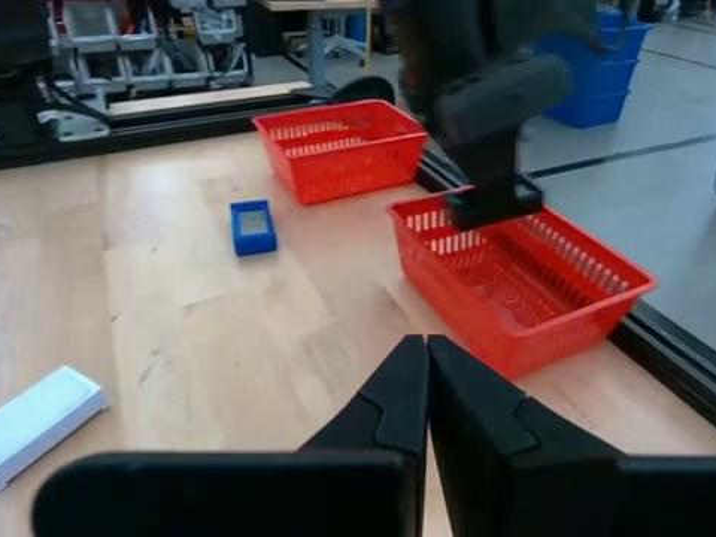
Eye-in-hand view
Of the point at <692, 123> and the point at <234, 60>, the camera is closer to the point at <234, 60>.
The depth at the point at <11, 60> is 0.48 meters.
The point at <697, 117> sits 2.95 meters from the camera.
The z-distance from the camera to the point at <621, 443> is 0.26 meters.
Comparing the point at <706, 97> and the point at <313, 24>, the more distant object is the point at <706, 97>.
The point at <621, 443> and the point at <697, 117> are 3.51 meters apart.
The segment joining the point at <313, 24> and the point at <234, 60> has a length of 0.46 meters.
